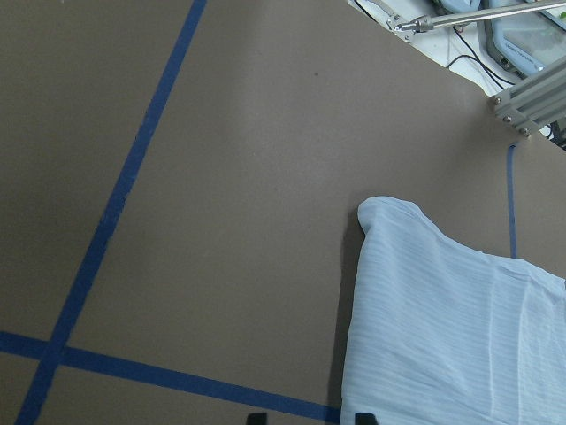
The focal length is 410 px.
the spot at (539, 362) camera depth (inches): 16.4
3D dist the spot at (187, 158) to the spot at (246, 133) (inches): 2.2
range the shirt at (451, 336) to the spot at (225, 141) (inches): 10.3
